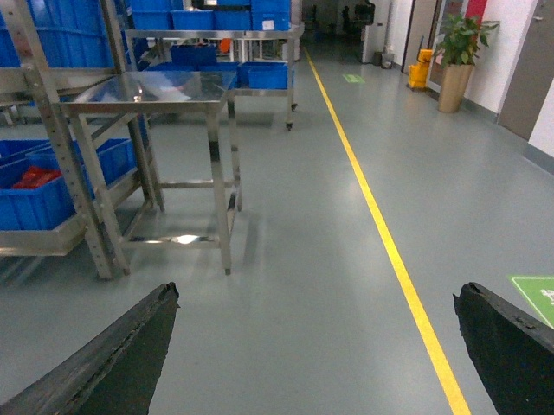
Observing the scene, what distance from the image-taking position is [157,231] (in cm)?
190.3

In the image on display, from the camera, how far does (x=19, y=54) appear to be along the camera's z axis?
104.1 centimetres

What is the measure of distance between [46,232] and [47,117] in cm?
40.3

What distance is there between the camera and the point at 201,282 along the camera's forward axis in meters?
1.545

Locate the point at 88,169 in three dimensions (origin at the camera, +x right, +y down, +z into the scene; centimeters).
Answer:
(-72.3, -17.1, 128.8)

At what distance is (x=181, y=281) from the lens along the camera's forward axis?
5.087 feet

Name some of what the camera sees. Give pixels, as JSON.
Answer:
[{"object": "table", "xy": [147, 91]}]

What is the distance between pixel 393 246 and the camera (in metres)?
1.786

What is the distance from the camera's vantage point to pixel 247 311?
1.397m

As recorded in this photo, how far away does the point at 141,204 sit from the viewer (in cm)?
214.9

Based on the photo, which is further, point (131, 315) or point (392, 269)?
point (392, 269)

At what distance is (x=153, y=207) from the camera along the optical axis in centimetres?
208.6

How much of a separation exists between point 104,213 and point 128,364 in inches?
58.91

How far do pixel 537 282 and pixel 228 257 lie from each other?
1.400 m

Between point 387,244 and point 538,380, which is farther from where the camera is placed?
point 387,244

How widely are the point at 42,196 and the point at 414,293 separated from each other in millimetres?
1500

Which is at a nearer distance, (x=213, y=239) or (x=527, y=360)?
(x=527, y=360)

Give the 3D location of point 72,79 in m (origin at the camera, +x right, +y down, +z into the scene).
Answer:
(-0.775, -0.497, 1.271)
